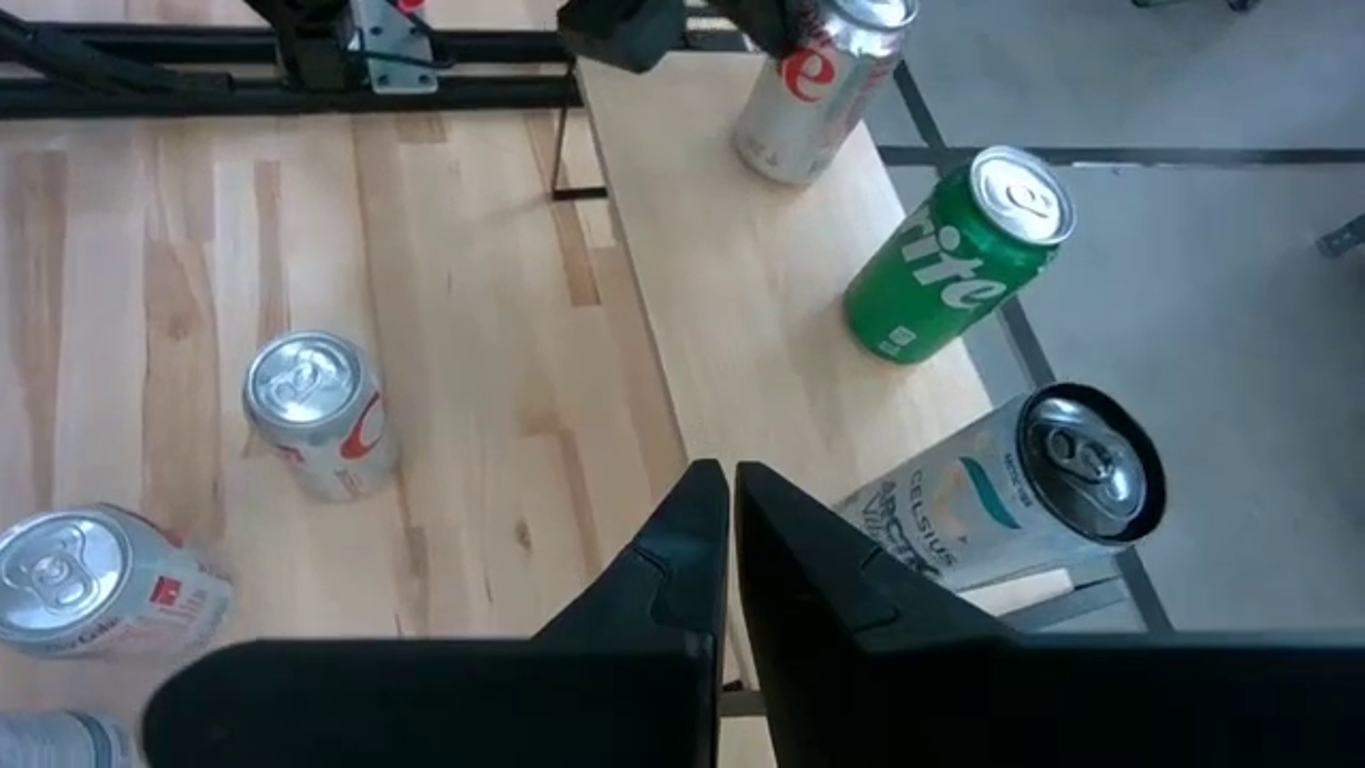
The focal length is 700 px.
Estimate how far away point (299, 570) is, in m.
0.415
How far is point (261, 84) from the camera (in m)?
0.526
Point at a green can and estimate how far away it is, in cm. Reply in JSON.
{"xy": [973, 244], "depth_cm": 30.9}
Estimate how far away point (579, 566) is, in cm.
45.7
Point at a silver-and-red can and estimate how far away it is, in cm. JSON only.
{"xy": [813, 88], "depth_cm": 37.1}
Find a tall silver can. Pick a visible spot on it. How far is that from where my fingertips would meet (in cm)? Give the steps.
Where the fingertips would meet: at (745, 494), depth ≈ 10.9 cm
Tall silver can: at (1031, 493), depth ≈ 20.8 cm
Ahead = object depth − fingertip depth = 20.8 − 10.9 = 9.9 cm
Right of the fingertips ≈ 9.6 cm
Down from the fingertips ≈ 1.7 cm
Distance = √(ahead² + right² + down²) = √(9.9² + 9.6² + 1.7²) = 13.9 cm
